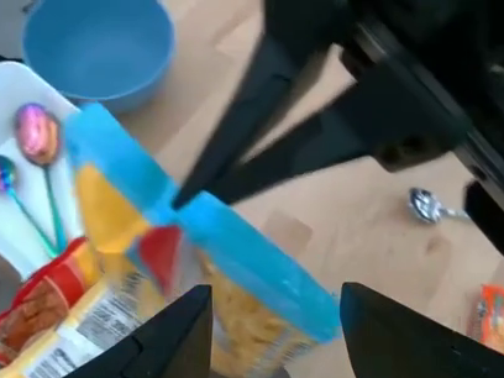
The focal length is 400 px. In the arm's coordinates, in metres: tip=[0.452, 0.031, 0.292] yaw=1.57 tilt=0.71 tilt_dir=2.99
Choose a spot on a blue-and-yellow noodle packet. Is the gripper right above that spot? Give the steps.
Blue-and-yellow noodle packet: pixel (276, 310)
Going straight down, the gripper lands at: (265, 303)
Error right in the picture ~ 0.003 m
Error up in the picture ~ -0.002 m
Picture right, in the arm's axes = (cos(yaw), sin(yaw)) = (cos(1.57), sin(1.57)) = (0.001, 1.000)
Picture up, in the arm's axes = (-sin(yaw), cos(yaw)) = (-1.000, 0.001)
Move = error right * picture right + error up * picture up = 0.003 * (0.001, 1.000) + (-0.002) * (-1.000, 0.001) = (0.002, 0.003) m
Target = tip + move = (0.452, 0.031) + (0.002, 0.003) = (0.454, 0.034) m
Length of the move = sqrt(0.002**2 + 0.003**2) = 0.004 m
Lined up (within 0.02 m)? 0.004 < 0.02, so yes
